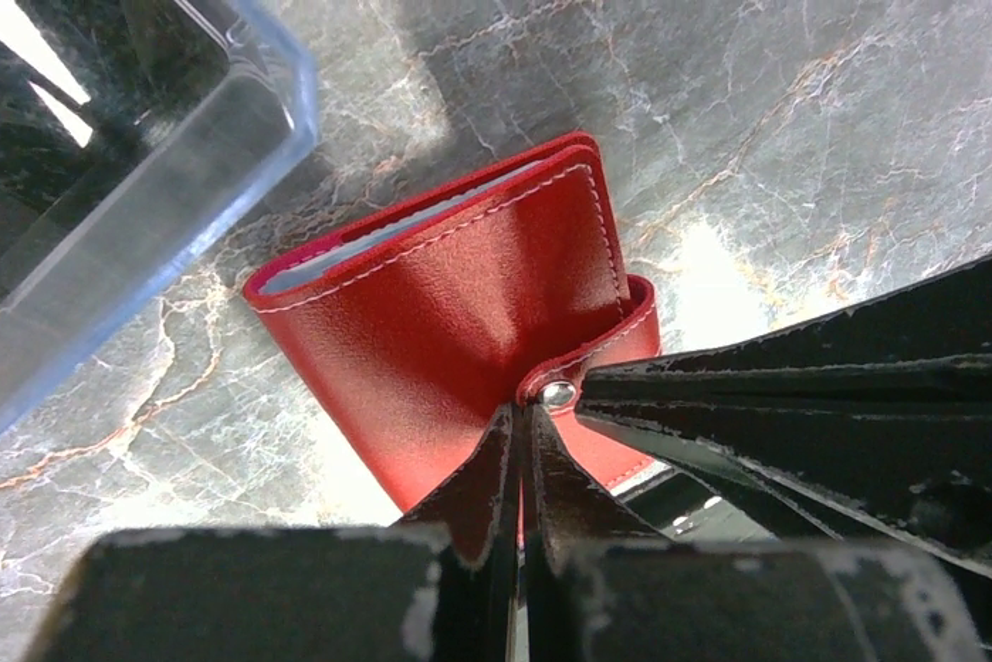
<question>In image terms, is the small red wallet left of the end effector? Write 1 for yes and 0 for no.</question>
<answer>1</answer>
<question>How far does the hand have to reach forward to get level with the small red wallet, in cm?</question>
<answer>0.6</answer>
